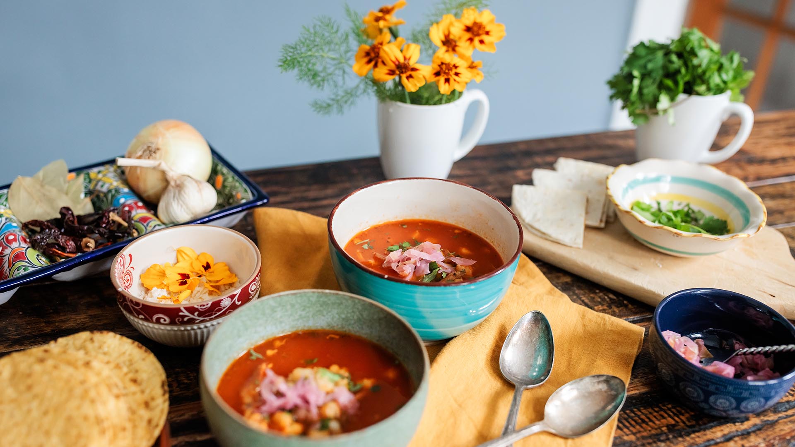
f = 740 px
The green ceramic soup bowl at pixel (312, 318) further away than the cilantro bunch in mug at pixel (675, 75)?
Nope
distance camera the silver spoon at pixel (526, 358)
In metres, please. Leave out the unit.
0.544
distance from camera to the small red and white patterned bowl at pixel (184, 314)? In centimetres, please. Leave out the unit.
50.8
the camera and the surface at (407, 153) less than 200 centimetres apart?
Yep
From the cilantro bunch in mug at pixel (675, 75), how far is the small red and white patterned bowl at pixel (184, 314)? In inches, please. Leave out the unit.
22.7
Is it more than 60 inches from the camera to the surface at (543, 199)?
Nope
